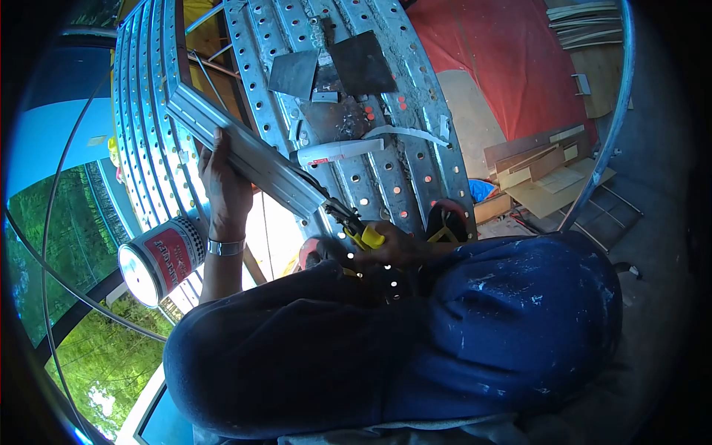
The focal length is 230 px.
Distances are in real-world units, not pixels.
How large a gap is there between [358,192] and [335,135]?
12.4 cm

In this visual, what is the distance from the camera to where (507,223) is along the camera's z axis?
305.3 cm

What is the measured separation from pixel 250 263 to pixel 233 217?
0.34 metres

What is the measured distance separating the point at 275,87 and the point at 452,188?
0.43 metres

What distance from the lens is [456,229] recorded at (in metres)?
0.45

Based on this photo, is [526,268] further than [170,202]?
No

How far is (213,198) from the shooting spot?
23.6cm

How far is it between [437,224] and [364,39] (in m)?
0.41

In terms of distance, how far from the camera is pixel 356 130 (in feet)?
1.36

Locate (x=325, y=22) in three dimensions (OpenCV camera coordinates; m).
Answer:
(-0.068, -0.424, 0.344)

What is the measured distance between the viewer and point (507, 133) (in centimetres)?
266.4

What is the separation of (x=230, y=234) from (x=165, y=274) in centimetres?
29.3

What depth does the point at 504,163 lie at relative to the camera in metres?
2.79

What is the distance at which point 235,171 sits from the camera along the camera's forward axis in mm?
253

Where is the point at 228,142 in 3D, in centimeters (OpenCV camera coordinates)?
(-16.3, -9.8, 24.3)

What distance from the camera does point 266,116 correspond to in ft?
1.35

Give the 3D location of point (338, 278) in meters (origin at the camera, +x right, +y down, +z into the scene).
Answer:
(-0.031, 0.097, 0.372)

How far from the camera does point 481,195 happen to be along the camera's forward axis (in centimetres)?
301.2

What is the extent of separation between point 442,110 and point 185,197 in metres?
0.66
